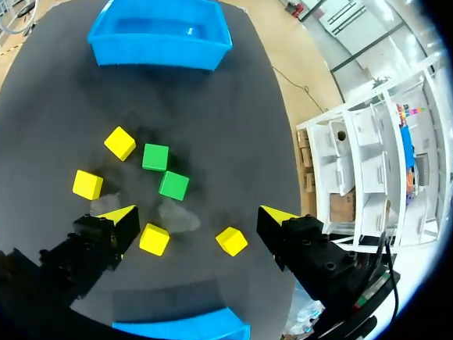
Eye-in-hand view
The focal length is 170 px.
Query: Do you know how wide the green cube at pixel 173,184 is in cm? A rough figure will do. Write numbers in words.
Result: Three centimetres.
Query: From this vantage point, how far off is the yellow cube at pixel 119,142 in cm? A rough figure will do. Write numbers in words.
Result: Eighteen centimetres.
Query: What depth would a depth sensor at the camera report for the green cube at pixel 173,184 in cm? A rough figure will do. Write numbers in words.
Result: Twenty centimetres.
